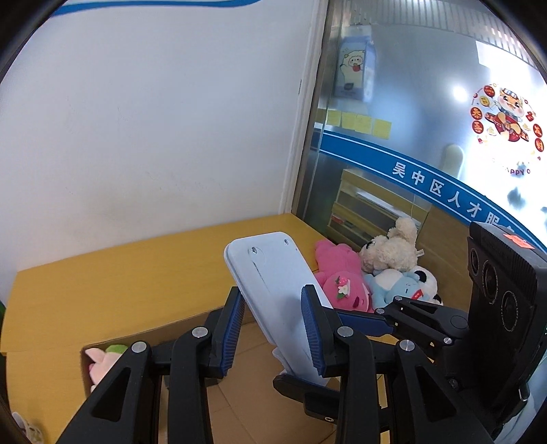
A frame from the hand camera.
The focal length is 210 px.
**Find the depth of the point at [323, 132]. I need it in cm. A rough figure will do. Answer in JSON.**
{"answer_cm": 87}

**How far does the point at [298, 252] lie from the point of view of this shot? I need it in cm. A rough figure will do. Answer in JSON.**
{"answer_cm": 15}

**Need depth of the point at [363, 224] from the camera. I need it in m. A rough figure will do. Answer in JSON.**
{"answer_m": 0.84}

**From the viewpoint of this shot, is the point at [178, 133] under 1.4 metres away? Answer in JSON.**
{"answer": true}

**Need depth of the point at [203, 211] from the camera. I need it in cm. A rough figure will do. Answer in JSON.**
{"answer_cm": 80}

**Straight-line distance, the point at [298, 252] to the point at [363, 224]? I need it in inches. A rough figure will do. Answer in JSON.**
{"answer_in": 31}

